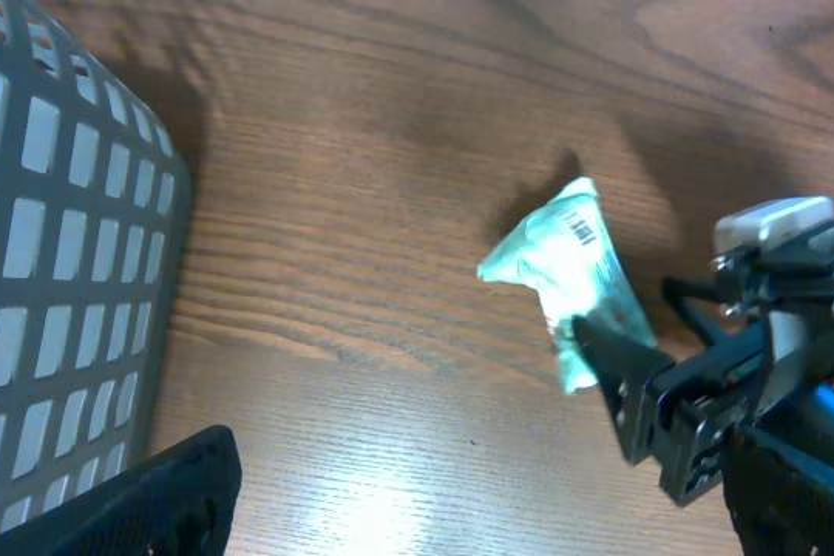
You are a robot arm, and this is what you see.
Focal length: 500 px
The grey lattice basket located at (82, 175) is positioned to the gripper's left.
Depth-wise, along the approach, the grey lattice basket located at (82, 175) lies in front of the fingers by 0.11m.
